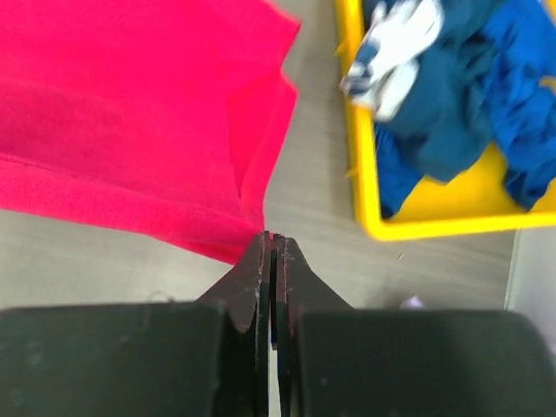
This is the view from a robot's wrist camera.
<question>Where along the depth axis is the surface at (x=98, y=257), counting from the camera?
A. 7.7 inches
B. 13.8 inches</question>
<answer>B</answer>
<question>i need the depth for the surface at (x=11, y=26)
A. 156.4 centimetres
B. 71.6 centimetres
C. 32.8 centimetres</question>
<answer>C</answer>
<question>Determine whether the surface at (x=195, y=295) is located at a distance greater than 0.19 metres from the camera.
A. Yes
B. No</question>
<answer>A</answer>
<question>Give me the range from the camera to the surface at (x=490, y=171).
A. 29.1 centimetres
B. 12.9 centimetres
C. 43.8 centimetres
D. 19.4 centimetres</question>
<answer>C</answer>
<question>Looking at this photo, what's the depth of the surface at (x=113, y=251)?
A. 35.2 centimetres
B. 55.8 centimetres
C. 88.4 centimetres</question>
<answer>A</answer>
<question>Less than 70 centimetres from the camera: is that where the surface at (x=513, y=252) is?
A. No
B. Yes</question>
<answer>B</answer>
